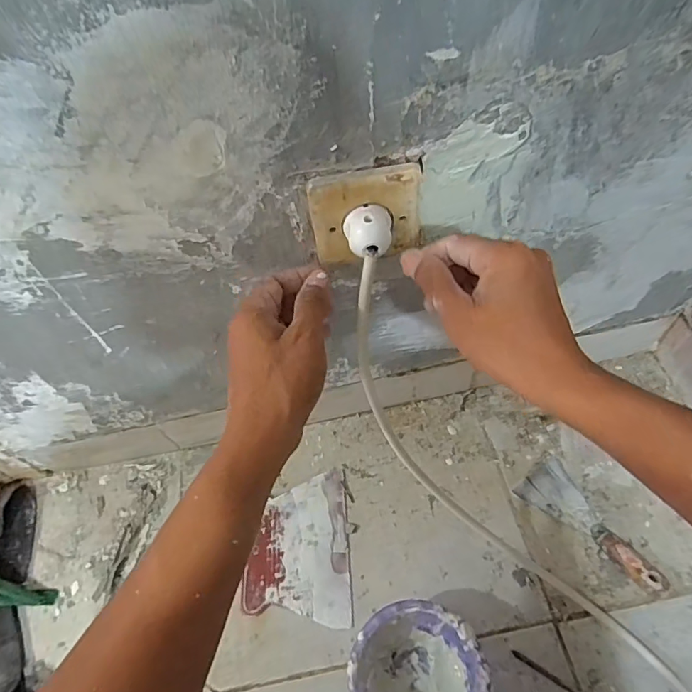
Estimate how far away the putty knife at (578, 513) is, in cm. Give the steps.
Edge pixels: (523, 478), (670, 585)
Real size across the line of sight ≈ 20.7 cm
Size in the image = √((670 − 523)² + (585 − 478)²) = 182 px
Focal length ≈ 480 px
Depth = focal length × real size / size in the image = 480 × 20.7 / 182 = 54.6 cm
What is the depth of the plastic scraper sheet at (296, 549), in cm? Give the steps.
Edge pixels: (333, 469), (333, 629)
Real size across the line of sight ≈ 19.0 cm
Size in the image = 629 − 469 = 160 px
Depth = focal length × real size / size in the image = 480 × 19.0 / 160 = 57.0 cm
